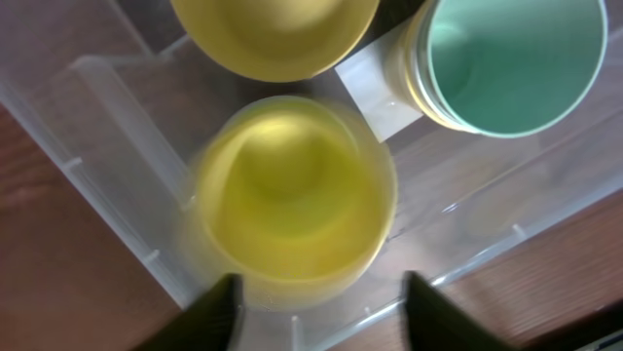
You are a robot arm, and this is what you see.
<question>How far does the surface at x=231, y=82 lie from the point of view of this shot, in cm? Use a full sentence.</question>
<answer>The camera is separated from the surface at x=231, y=82 by 25.1 cm.</answer>
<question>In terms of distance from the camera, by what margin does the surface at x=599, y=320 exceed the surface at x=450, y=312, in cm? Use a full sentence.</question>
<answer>How much farther the surface at x=599, y=320 is than the surface at x=450, y=312 from the camera: 25.2 cm.</answer>
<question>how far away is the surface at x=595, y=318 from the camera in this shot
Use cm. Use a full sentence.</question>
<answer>The range from the camera to the surface at x=595, y=318 is 32.4 cm.</answer>
